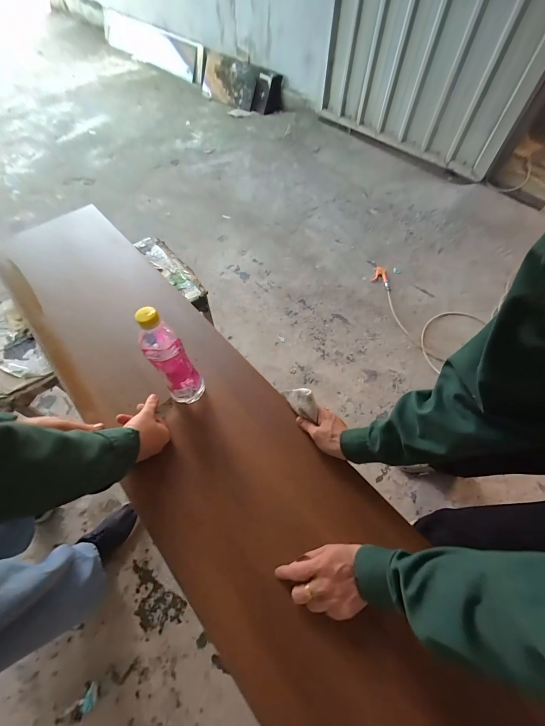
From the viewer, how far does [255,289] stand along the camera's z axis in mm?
1639

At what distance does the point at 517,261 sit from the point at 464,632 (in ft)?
6.503

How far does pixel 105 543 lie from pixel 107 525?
5.4 cm

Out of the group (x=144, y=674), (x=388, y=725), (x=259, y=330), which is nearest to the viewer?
(x=388, y=725)

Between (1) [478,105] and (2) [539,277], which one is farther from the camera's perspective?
(1) [478,105]

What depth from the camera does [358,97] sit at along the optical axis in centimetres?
214.4

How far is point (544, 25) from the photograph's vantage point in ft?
4.966

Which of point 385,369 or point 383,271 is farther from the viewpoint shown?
point 383,271

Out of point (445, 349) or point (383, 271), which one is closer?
point (445, 349)

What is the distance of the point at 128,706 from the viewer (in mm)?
817

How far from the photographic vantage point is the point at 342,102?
218.9cm

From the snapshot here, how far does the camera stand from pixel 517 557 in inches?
10.52

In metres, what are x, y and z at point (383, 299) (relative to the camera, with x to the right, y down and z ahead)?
(0.587, -0.337, 1.574)

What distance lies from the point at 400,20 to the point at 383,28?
16.2cm

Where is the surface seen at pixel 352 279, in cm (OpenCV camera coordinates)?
(44.6, -46.4, 165.2)

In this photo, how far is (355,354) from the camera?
4.609 feet

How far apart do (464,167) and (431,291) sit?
3.629ft

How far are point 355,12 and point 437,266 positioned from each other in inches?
56.00

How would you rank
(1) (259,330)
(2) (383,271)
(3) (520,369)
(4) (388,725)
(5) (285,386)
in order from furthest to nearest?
(2) (383,271)
(1) (259,330)
(5) (285,386)
(4) (388,725)
(3) (520,369)

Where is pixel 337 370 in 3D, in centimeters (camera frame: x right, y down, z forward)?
(29.5, 3.3, 135.7)

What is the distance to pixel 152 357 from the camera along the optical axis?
17.60 inches

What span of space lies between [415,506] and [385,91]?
2.559 meters

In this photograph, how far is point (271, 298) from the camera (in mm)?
1604
